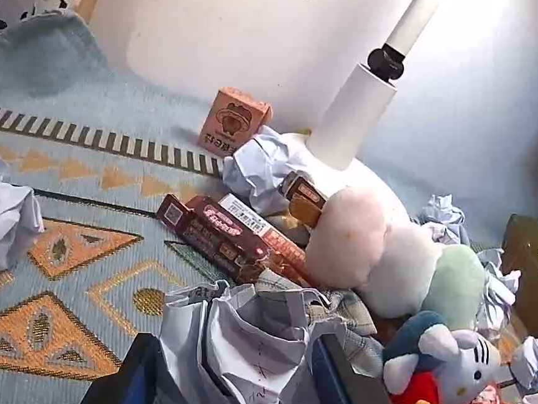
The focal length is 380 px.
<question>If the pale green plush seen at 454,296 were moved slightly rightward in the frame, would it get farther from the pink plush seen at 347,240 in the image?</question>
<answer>Yes</answer>
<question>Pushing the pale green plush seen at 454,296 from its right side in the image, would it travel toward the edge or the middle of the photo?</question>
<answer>The middle</answer>
